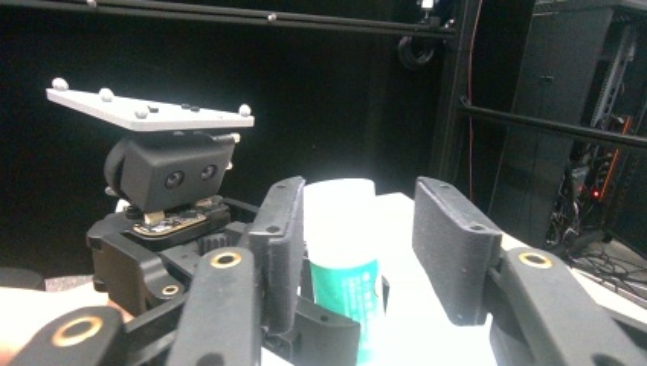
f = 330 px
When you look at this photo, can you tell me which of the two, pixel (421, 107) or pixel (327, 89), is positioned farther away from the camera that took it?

pixel (421, 107)

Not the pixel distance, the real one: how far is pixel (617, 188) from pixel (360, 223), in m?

2.26 m

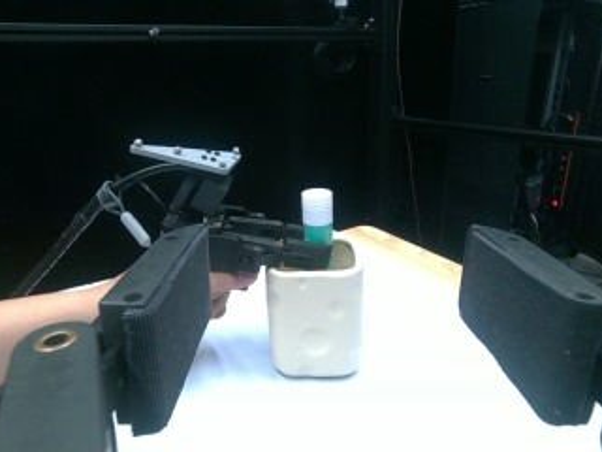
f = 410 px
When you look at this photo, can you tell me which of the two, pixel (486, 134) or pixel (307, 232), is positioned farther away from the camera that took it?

pixel (486, 134)

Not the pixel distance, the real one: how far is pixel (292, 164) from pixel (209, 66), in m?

0.43 m

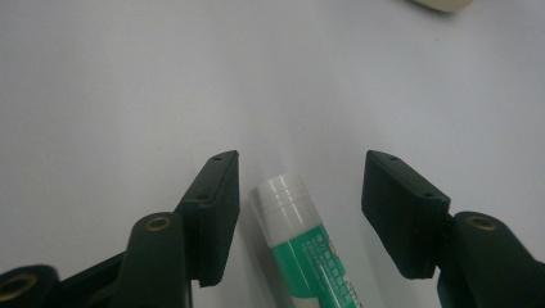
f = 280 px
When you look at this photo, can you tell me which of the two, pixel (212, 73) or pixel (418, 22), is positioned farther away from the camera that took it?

pixel (418, 22)

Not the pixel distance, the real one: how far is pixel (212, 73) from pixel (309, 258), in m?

0.11 m

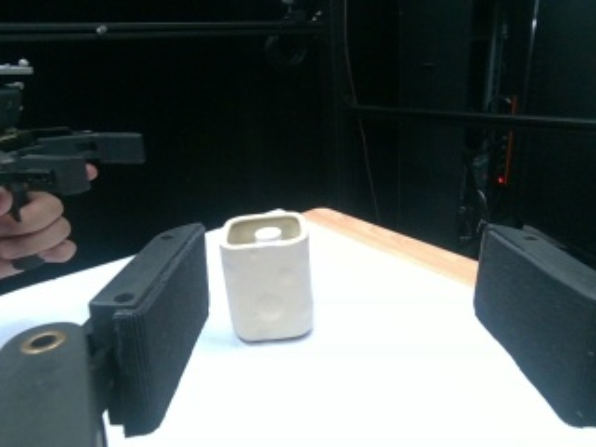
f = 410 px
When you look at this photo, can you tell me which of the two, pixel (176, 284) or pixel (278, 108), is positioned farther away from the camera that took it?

pixel (278, 108)

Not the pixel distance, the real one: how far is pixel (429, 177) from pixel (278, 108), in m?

0.68 m

